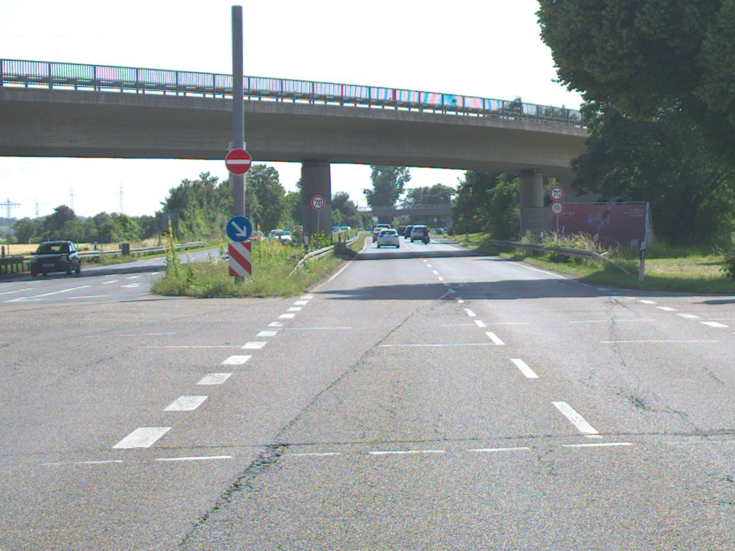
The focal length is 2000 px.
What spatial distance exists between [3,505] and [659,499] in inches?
144

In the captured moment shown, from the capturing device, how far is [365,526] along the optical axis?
1020 centimetres

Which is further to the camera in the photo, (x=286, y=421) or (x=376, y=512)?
(x=286, y=421)

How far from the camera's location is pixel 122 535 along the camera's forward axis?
9.98m

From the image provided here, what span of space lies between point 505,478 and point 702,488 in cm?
121

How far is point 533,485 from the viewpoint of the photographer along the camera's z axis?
39.2 ft

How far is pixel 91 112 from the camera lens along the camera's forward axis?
263 feet

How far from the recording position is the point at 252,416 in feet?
53.7

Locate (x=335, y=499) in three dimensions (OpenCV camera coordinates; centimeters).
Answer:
(-18, 125, 1121)

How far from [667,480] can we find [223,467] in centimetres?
282

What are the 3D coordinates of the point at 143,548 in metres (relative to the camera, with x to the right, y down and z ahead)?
(-1.07, 1.30, 9.59)

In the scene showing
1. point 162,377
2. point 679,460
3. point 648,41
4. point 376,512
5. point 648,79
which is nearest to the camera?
point 376,512

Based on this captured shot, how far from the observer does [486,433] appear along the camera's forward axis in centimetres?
1486

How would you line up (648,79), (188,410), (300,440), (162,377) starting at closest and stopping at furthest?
(300,440)
(188,410)
(162,377)
(648,79)

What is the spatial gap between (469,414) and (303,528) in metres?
6.29

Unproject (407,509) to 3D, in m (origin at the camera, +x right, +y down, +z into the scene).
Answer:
(0.22, 1.27, 10.95)

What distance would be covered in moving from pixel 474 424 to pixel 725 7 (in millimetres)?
39285

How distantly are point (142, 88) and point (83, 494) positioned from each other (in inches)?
2708

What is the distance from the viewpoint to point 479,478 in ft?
40.0

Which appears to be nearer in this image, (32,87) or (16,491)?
(16,491)

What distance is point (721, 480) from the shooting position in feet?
39.9

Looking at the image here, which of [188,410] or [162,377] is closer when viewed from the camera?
[188,410]

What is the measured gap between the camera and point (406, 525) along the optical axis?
10.2 m
